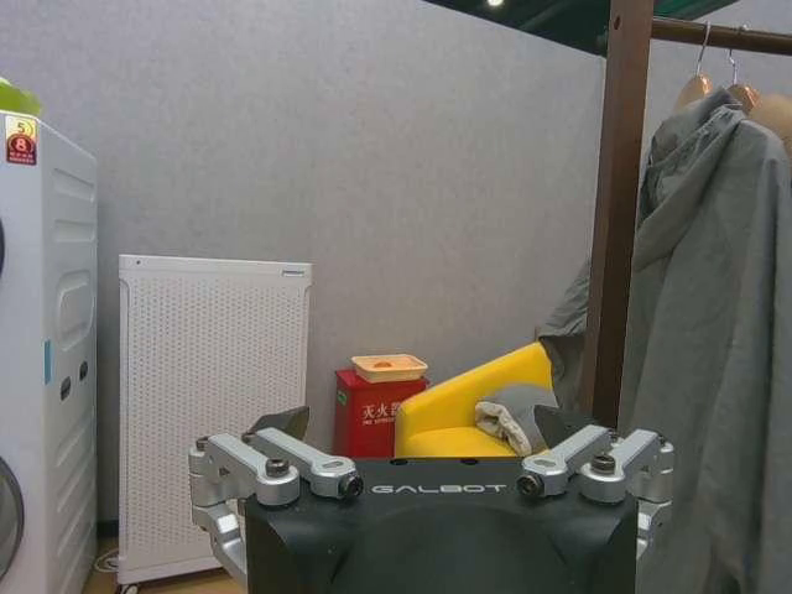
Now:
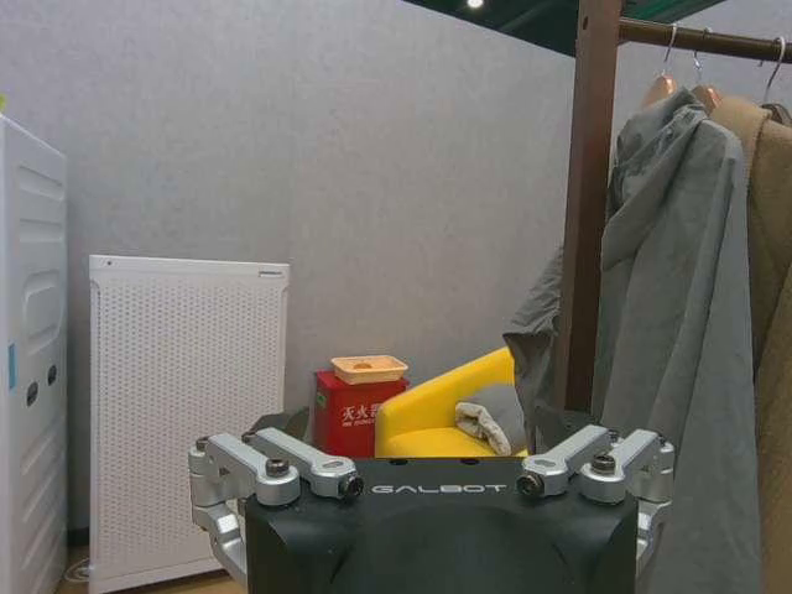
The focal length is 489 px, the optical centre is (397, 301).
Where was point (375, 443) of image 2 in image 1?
[395, 442]
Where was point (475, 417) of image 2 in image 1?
[496, 417]
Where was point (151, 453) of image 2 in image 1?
[177, 449]
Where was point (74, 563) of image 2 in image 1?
[104, 554]
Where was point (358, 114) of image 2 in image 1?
[379, 114]
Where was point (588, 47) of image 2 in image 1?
[619, 47]
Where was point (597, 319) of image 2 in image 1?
[626, 319]
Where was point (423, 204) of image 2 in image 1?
[444, 204]
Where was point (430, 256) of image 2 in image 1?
[450, 256]
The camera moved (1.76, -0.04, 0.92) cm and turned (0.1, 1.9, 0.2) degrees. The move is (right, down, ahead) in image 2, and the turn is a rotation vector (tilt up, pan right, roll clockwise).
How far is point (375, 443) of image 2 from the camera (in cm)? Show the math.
In image 1: (395, 442)
Lens distortion: small
Corrected for the turn = (395, 442) rotated by (-0.1, -1.9, -0.2) degrees = (379, 443)
Shift in x = 379 - 375 = 4 px, too small to triangulate
Depth ~ 197.9 cm
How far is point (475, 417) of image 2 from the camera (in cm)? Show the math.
In image 1: (496, 417)
Lens distortion: small
Corrected for the turn = (496, 417) rotated by (-0.1, -1.9, -0.2) degrees = (480, 417)
Shift in x = 480 - 475 = 5 px, too small to triangulate
Depth ~ 187.4 cm
